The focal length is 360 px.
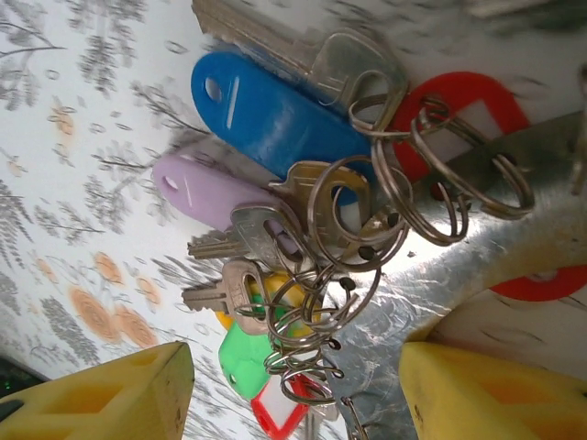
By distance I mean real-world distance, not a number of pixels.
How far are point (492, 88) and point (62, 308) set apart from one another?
261 millimetres

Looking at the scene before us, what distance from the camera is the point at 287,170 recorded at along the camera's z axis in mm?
82

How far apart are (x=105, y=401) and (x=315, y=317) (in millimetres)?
52

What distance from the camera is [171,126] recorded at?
0.340 ft

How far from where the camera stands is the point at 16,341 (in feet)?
1.132

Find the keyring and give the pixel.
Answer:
[495,238]

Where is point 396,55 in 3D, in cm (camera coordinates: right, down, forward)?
(1.9, -3.0, 6.6)

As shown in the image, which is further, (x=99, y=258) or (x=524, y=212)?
(x=99, y=258)

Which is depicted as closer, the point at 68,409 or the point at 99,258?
the point at 68,409

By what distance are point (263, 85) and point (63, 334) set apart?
0.263m

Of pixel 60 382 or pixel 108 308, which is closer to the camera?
pixel 60 382

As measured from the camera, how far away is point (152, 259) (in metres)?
0.143

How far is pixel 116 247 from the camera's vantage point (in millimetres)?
154

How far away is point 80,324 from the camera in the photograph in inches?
8.86

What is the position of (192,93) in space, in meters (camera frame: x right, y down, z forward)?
(-0.026, -0.031, 0.088)

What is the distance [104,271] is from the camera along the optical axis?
0.172m

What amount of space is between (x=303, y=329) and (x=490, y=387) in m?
0.048

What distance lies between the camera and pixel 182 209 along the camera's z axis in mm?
108
